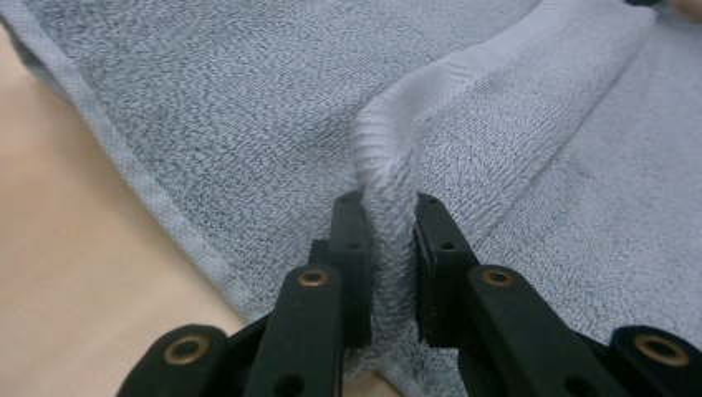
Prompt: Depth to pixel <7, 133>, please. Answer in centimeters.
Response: 12.1 cm

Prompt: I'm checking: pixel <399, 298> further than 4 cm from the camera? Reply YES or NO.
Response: YES

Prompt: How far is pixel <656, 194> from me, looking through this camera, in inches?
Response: 7.6 in

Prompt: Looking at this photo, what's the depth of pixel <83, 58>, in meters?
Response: 0.122 m

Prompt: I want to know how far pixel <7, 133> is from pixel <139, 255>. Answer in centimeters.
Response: 6.4 cm

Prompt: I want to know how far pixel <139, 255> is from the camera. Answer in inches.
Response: 4.5 in

